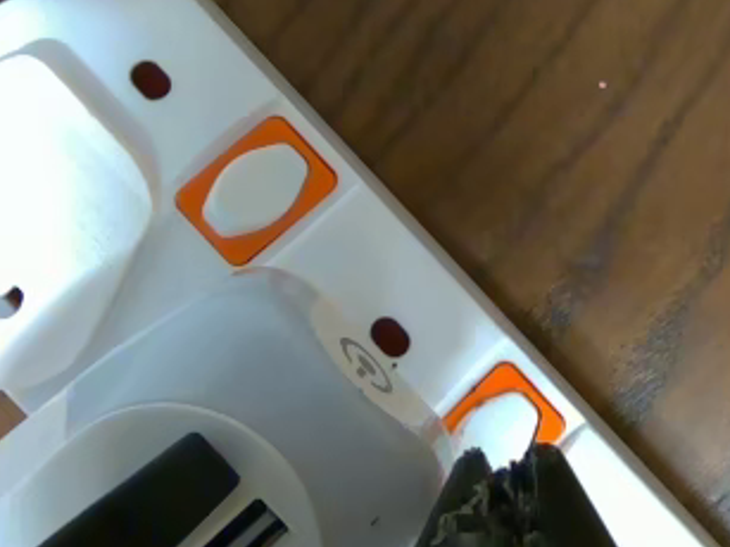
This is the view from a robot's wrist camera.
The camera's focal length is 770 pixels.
If I'm looking through this camera, how far away is pixel <58, 424>?
Answer:
10.0 centimeters
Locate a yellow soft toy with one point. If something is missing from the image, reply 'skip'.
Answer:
skip
what depth is pixel <688, 212> at
Answer:
13.5 centimeters
Find any orange switch and give the pixel. If something is missing from the image, reply 'skip'.
Answer:
<507, 405>
